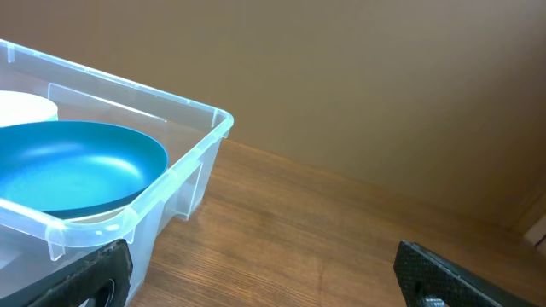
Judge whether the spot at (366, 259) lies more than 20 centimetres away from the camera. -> yes
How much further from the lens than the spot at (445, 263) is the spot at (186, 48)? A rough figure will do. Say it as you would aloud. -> fifty-one centimetres
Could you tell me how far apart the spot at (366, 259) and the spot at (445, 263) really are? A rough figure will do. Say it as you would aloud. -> thirty-six centimetres
